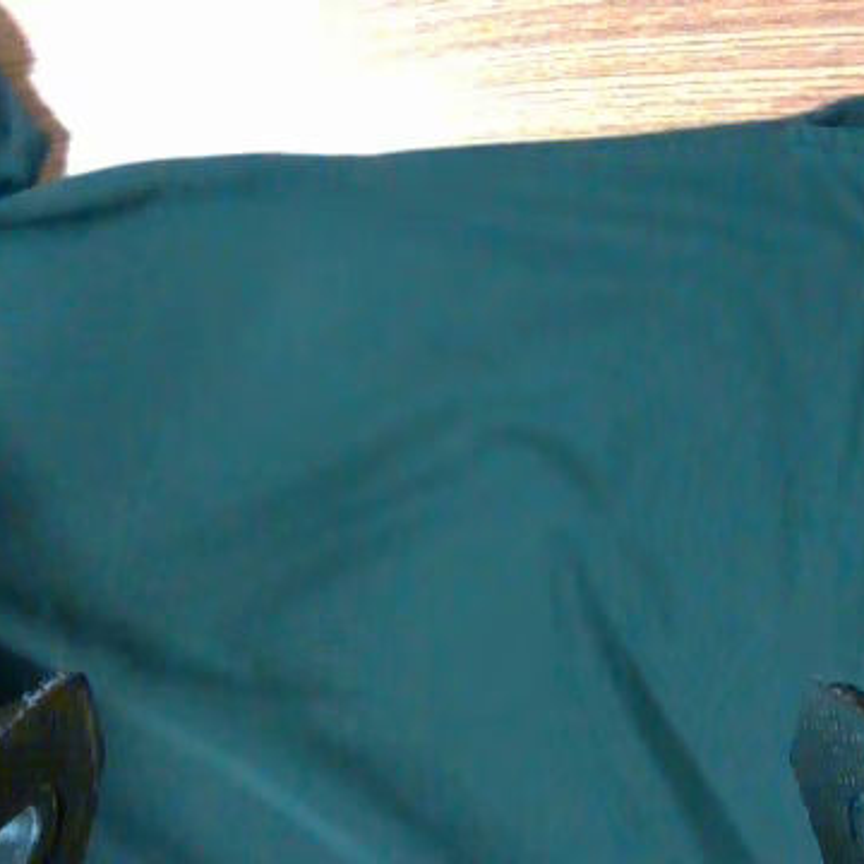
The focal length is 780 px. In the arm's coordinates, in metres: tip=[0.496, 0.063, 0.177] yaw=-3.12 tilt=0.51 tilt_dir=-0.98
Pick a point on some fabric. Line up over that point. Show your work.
Fabric: pixel (406, 452)
Spot straight below the gripper: (618, 527)
Offset right in the picture ≈ -0.079 m
Offset up in the picture ≈ 0.025 m
Picture right, in the arm's axes = (cos(yaw), sin(yaw)) = (cos(-3.12), sin(-3.12)) = (-1.000, -0.022)
Picture up, in the arm's axes = (-sin(yaw), cos(yaw)) = (0.022, -1.000)
Move = offset right * picture right + offset up * picture up = -0.079 * (-1.000, -0.022) + 0.025 * (0.022, -1.000) = (0.080, -0.023) m
Goal = tip + move = (0.496, 0.063) + (0.080, -0.023) = (0.576, 0.040) m
Distance to move = sqrt(0.080^2 + (-0.023)^2) = 0.083 m
Lined up before the move (within 0.02 m)? 0.083 >= 0.02, so no
